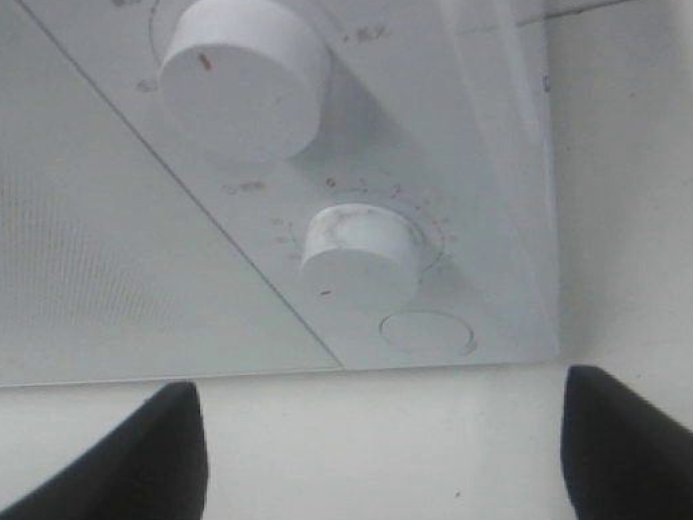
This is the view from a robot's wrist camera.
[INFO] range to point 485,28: 169 mm
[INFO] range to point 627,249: 296 mm
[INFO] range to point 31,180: 206 mm
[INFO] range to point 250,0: 138 mm
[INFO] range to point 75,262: 244 mm
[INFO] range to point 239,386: 323 mm
